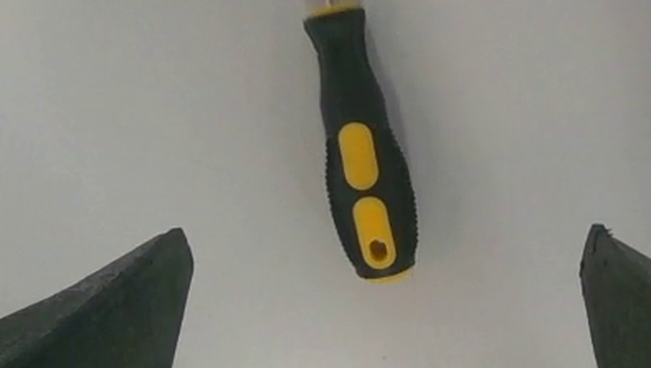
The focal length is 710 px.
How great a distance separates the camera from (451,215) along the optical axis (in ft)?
0.748

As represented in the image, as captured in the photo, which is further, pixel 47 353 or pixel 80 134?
pixel 80 134

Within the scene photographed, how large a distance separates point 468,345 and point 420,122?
0.080 meters

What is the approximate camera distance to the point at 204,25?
21.7cm

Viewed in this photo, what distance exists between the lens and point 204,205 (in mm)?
234

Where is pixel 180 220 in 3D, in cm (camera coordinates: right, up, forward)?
(-4.6, -1.2, 23.6)

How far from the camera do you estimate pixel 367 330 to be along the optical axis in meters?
0.243

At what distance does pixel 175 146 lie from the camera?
229mm

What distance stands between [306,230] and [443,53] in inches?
2.82

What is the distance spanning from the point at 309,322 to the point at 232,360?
0.031m

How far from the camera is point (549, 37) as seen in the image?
0.209 meters

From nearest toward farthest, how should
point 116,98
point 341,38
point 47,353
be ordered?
point 47,353
point 341,38
point 116,98

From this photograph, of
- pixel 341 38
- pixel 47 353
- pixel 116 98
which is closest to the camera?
pixel 47 353

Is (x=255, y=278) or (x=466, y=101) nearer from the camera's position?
(x=466, y=101)

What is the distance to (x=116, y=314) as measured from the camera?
0.372 feet

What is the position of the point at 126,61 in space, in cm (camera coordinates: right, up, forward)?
(-6.0, 3.7, 22.2)

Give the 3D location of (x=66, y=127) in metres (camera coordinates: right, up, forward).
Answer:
(-0.080, 0.018, 0.230)

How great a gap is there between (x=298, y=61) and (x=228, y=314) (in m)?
0.089

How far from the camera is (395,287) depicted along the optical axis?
0.237 metres

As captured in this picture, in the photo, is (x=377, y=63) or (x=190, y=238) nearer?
(x=377, y=63)

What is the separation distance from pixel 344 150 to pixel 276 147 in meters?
0.029

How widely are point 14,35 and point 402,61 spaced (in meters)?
0.118

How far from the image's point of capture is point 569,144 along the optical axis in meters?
0.218
